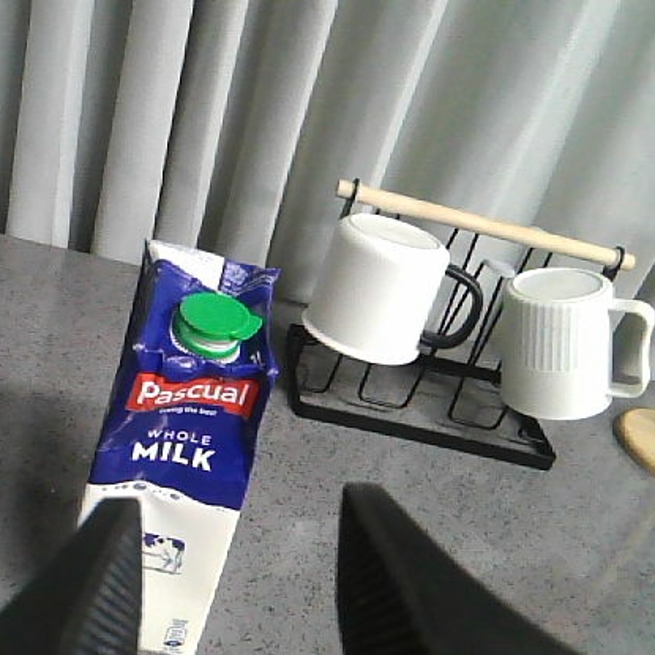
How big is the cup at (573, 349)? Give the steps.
Physical size ≈ 11.5 cm
Opposite edges: (568, 419), (580, 270)
Apparent size = sqrt((580 - 568)^2 + (419 - 270)^2) = 149 px
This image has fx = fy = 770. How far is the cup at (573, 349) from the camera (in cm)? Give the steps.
Depth = focal length * physical size / apparent size = 770 * 11.5 / 149 = 59.4 cm
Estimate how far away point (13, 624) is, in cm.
7.7
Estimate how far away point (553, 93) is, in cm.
70.2
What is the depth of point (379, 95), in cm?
71.5
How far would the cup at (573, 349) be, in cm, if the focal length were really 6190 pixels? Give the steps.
Depth = focal length * physical size / apparent size = 6190 * 11.5 / 149 = 477.8 cm
